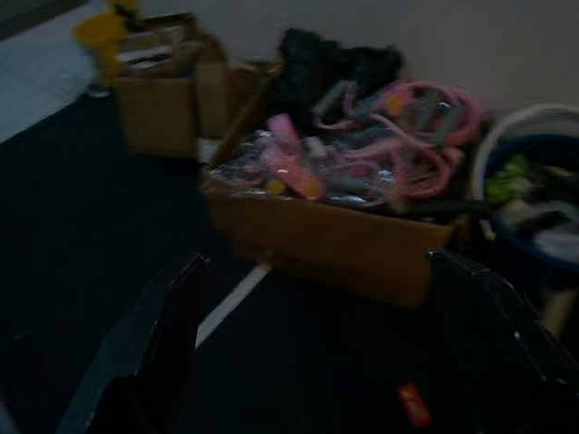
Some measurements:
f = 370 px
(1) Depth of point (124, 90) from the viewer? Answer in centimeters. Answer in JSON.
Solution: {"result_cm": 108.2}
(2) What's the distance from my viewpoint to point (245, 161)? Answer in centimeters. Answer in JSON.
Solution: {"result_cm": 71.0}
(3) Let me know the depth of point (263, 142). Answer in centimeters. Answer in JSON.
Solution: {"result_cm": 72.3}
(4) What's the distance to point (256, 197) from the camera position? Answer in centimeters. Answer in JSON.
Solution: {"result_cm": 67.8}
